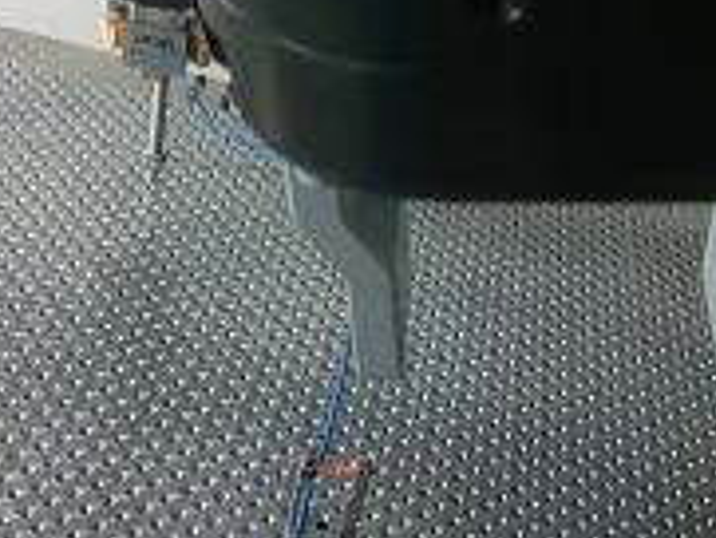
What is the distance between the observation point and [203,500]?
2.357 feet

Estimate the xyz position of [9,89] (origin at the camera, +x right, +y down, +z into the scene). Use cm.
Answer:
(-29.4, -15.3, 106.2)

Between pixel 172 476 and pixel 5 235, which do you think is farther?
pixel 5 235

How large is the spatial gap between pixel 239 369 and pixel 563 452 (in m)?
0.23

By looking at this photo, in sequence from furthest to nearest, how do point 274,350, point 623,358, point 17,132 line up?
1. point 17,132
2. point 623,358
3. point 274,350

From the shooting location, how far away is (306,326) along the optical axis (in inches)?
34.22

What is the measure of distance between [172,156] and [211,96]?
0.391 feet

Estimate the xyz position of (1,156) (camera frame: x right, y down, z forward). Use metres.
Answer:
(-0.277, -0.088, 0.976)

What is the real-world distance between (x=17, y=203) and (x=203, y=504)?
32.5cm

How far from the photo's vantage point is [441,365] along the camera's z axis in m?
0.86

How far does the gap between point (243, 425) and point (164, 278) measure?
15.9 cm

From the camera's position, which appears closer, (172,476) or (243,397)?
(172,476)

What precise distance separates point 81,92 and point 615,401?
1.776 feet

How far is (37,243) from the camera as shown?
2.924ft

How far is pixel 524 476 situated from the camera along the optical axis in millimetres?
779

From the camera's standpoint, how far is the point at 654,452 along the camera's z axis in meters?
0.82

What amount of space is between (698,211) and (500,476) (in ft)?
1.48

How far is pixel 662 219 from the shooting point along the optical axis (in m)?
1.09

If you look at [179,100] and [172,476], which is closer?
[172,476]

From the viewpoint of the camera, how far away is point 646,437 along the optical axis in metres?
0.83

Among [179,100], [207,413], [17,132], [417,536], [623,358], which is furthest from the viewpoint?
[179,100]

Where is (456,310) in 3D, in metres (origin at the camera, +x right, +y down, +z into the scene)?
(0.076, 0.032, 0.916)

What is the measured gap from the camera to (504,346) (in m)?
0.89
